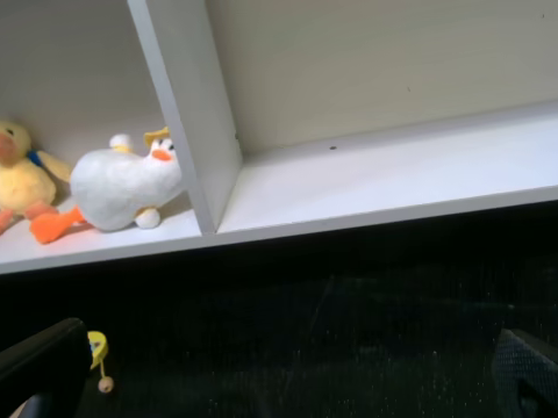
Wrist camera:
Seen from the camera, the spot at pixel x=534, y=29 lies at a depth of 43 centimeters.
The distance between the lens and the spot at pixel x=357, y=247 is 42 centimeters.
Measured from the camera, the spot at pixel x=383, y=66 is 45 centimeters away.
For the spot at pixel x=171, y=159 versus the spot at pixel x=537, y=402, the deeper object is the spot at pixel x=171, y=159.
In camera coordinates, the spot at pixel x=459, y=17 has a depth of 43 centimeters.
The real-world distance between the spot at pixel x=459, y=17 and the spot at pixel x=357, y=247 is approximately 28 centimeters.
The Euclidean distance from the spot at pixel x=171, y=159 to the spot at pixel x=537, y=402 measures 31 centimeters.
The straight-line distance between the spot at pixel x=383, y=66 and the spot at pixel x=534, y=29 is 17 centimeters.
